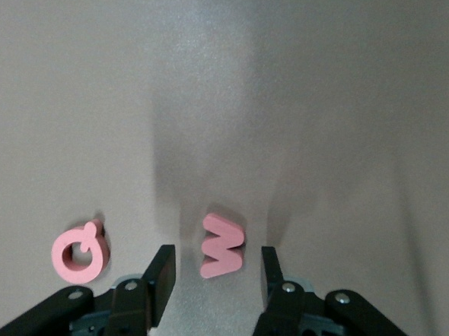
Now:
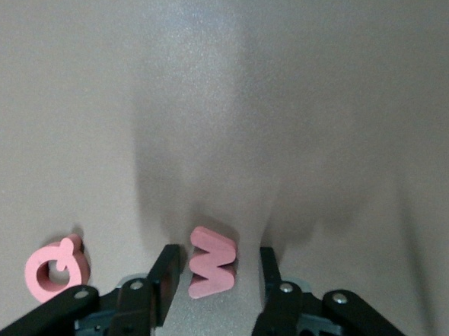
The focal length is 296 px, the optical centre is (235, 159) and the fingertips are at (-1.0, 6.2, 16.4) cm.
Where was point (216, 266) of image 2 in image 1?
[226, 248]
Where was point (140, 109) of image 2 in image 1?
[158, 107]
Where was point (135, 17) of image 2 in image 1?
[155, 24]
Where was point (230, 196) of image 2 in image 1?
[239, 185]
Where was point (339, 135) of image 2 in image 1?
[338, 131]
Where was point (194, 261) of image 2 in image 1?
[206, 244]
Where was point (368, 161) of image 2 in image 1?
[365, 155]
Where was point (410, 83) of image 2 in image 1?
[403, 85]
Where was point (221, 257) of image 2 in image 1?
[230, 240]
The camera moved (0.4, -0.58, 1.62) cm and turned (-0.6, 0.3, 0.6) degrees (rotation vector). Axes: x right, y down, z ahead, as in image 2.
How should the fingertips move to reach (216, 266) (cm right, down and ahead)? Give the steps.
In image 1: (226, 248)
Lens distortion: small
Without the rotation = (226, 248) rotated by (0.6, -0.3, -0.6) degrees = (225, 245)
Parallax in y = 245 - 266 = -21 px
Pixels from centre = 245 - 159 = 86 px
Depth = (focal length · move down - pixels from centre · move ahead) / parallax = (296 · (-0.58) - 86 · 1.62) / (-21) = (-171.68 - 139.32) / (-21) = -311 / (-21) = 14.8 cm
Right of the camera = (x - centre x) · depth / focal length = (216 - 235) · 14.8 / 296 = -0.9 cm
Down from the camera = (y - centre y) · depth / focal length = (266 - 159) · 14.8 / 296 = 5.4 cm
Offset = (right, down, depth) - fingertips = (-0.9, 5.4, 14.8) - (-1.0, 6.2, 16.4) = (0.1, -0.8, -1.6) cm
Would the fingertips close on that exact spot? yes
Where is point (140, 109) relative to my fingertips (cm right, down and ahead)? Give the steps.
In image 1: (158, 107)
Lens distortion: small
Without the rotation = (158, 107) rotated by (0.6, -0.3, -0.6) degrees = (156, 105)
Parallax in x = 156 - 140 = 16 px
Pixels from centre = 156 - 235 = -79 px
Depth = (focal length · move right - pixels from centre · move ahead) / parallax = (296 · 0.4 - (-79) · 1.62) / 16 = (118.4 - (-127.98)) / 16 = 246.38 / 16 = 15.4 cm
Right of the camera = (x - centre x) · depth / focal length = (140 - 235) · 15.4 / 296 = -4.9 cm
Down from the camera = (y - centre y) · depth / focal length = (109 - 159) · 15.4 / 296 = -2.6 cm
Offset = (right, down, depth) - fingertips = (-4.9, -2.6, 15.4) - (-1.0, 6.2, 16.4) = (-3.9, -8.8, -1.0) cm
Would the fingertips close on that exact spot? no
